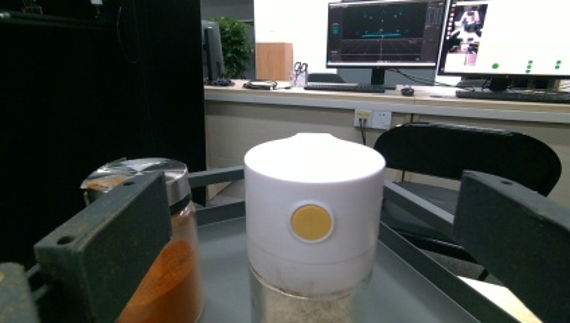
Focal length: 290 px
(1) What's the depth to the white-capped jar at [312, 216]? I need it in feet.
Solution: 0.4 ft.
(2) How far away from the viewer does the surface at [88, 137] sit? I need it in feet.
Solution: 4.4 ft.
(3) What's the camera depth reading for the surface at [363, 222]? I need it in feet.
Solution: 0.4 ft.
